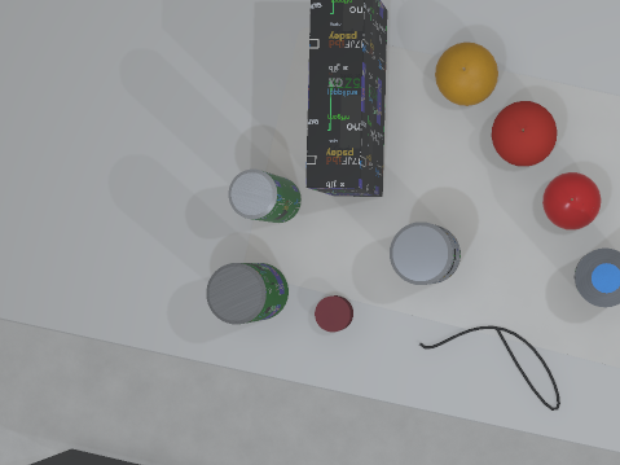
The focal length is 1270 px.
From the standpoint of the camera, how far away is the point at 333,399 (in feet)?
7.535

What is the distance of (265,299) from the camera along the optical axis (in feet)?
4.452

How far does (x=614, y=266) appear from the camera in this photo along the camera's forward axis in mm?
1263

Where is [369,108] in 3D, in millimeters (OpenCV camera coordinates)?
(63, -131, 1338)

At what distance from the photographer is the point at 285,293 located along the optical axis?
144.9 centimetres

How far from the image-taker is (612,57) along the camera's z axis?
140.6 centimetres

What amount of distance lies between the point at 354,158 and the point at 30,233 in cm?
45.8

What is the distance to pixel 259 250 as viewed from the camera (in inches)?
58.21

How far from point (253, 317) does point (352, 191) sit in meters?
0.172

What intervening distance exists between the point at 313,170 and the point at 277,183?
0.073m

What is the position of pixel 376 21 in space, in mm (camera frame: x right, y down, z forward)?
(71, -226, 1370)

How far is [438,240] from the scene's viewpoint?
1.316 metres

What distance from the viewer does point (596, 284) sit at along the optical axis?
1.266 metres

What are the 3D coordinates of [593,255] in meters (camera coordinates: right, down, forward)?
(0.292, 0.024, 1.302)

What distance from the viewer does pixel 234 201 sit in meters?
1.347
